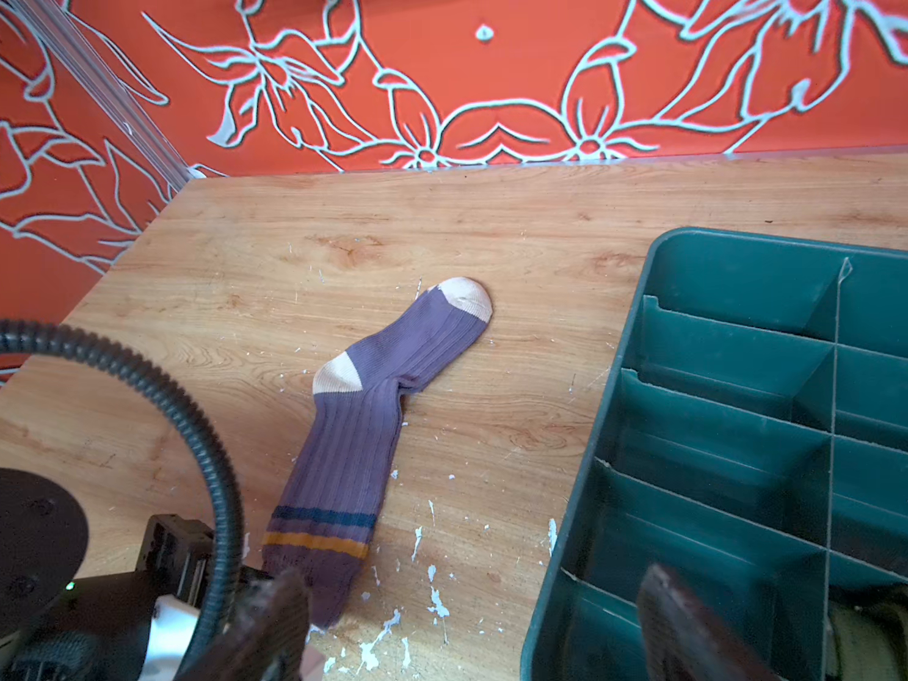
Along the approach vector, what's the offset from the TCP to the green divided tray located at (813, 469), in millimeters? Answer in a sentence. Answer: Along the gripper's pointing direction, the green divided tray located at (813, 469) lies ahead of the fingertips by 119 millimeters.
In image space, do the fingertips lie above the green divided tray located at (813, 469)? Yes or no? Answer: No.
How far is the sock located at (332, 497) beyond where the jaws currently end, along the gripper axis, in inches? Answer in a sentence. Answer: Along the gripper's pointing direction, the sock located at (332, 497) lies ahead of the fingertips by 7.6 inches.
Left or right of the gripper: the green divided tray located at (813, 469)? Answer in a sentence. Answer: Measured against the claw, the green divided tray located at (813, 469) lies right.
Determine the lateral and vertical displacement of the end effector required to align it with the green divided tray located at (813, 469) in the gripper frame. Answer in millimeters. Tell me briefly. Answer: It's 197 millimeters to the right and 74 millimeters down.
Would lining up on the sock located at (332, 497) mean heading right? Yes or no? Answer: No.
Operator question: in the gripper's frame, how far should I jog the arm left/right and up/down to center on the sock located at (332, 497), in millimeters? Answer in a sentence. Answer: The gripper should go 115 millimeters to the left and 165 millimeters down.
